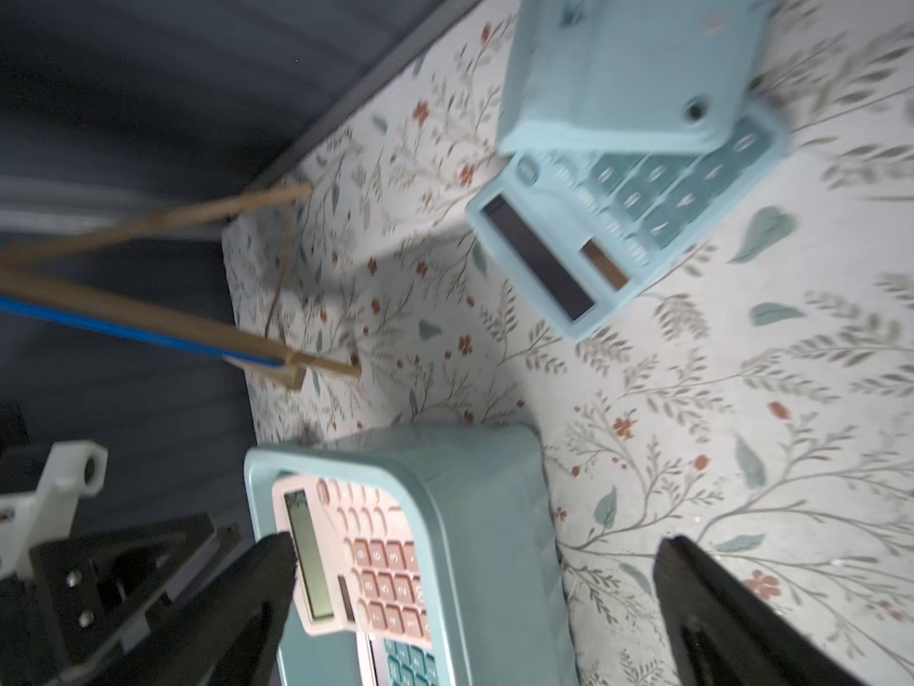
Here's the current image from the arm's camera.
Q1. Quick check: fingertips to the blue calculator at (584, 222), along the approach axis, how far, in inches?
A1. 7 in

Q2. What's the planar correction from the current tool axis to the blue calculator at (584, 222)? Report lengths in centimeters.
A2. 6 cm to the right; 4 cm up

